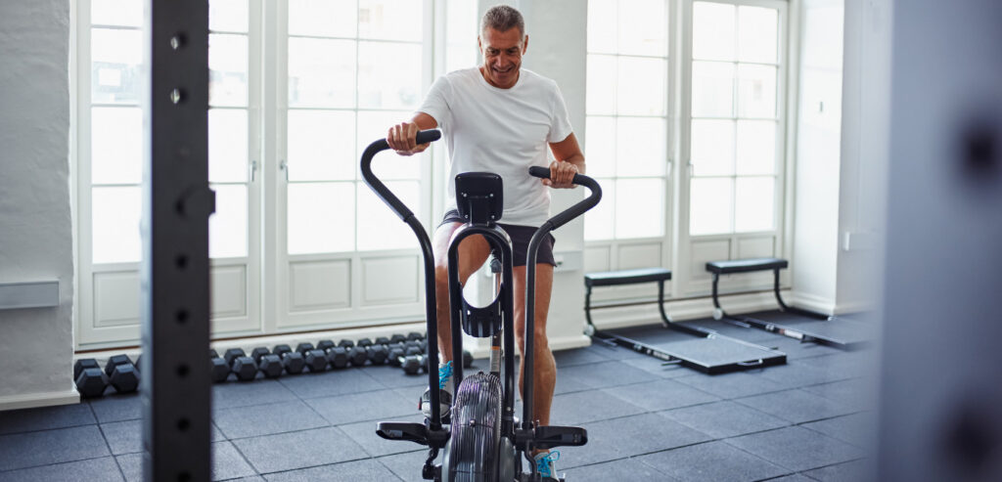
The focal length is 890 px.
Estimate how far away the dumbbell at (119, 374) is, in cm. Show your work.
Opposite edges: (122, 354), (122, 394)
Real size ≈ 18.7 cm
Apparent size = 394 − 354 = 40 px
Distance = focal length × real size / apparent size = 890 × 18.7 / 40 = 416.1 cm
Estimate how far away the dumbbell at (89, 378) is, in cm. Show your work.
Opposite edges: (90, 358), (90, 398)
Real size ≈ 18.5 cm
Apparent size = 398 − 358 = 40 px
Distance = focal length × real size / apparent size = 890 × 18.5 / 40 = 411.6 cm
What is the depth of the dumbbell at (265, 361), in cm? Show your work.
Opposite edges: (252, 357), (280, 357)
Real size ≈ 14.3 cm
Apparent size = 280 − 252 = 28 px
Distance = focal length × real size / apparent size = 890 × 14.3 / 28 = 454.5 cm
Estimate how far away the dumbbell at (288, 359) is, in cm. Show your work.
Opposite edges: (274, 353), (302, 353)
Real size ≈ 14.3 cm
Apparent size = 302 − 274 = 28 px
Distance = focal length × real size / apparent size = 890 × 14.3 / 28 = 454.5 cm
